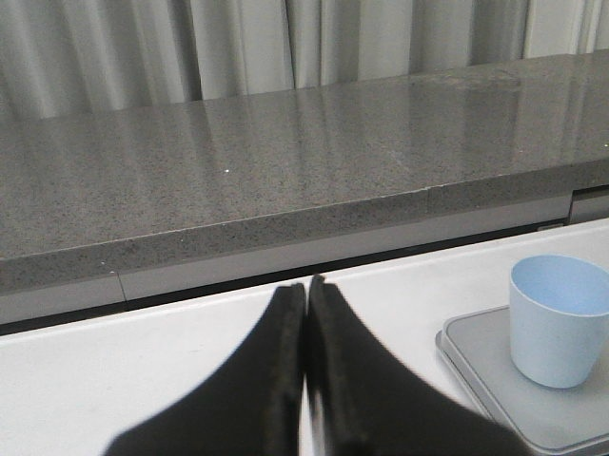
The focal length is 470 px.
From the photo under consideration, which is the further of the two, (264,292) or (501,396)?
(264,292)

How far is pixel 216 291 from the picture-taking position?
57.5 centimetres

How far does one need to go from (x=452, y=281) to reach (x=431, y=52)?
82.2 cm

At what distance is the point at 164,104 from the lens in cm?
107.0

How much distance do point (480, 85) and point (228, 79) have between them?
560 mm

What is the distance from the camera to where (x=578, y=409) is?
0.344 meters

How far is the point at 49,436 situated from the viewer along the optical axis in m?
0.405

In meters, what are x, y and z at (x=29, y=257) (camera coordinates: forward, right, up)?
(0.491, -0.287, -0.053)

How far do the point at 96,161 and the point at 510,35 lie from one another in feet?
3.361

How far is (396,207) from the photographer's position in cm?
56.3

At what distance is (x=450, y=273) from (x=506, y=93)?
1.677 feet

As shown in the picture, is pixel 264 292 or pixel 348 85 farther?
pixel 348 85

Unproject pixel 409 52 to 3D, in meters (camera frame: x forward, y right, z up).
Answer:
(1.161, 0.258, 0.383)

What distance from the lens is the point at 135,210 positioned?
0.568m

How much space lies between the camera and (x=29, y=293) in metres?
0.523

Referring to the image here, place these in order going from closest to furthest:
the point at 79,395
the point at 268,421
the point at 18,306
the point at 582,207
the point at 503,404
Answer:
the point at 268,421 → the point at 503,404 → the point at 79,395 → the point at 18,306 → the point at 582,207

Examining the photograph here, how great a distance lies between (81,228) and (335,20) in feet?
2.531

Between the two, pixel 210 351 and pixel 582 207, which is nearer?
pixel 210 351

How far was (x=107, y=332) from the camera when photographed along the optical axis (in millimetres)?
518

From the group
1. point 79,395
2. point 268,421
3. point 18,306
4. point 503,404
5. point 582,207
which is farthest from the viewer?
point 582,207

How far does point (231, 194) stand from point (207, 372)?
0.728 feet

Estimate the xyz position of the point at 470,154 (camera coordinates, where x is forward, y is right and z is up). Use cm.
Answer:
(64.7, 22.8, 7.3)

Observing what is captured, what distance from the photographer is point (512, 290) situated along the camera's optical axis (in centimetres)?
34.6
